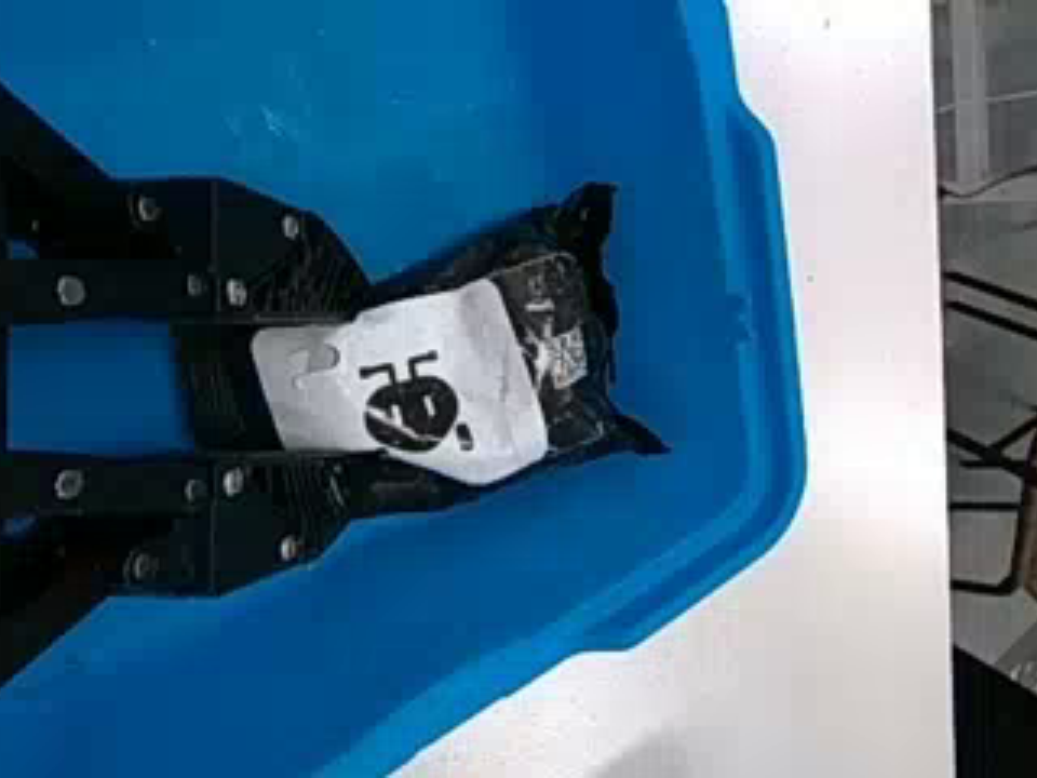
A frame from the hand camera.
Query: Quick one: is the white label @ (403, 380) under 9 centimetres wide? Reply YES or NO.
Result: YES.
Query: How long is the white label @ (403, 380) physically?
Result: Around 6.4 centimetres.
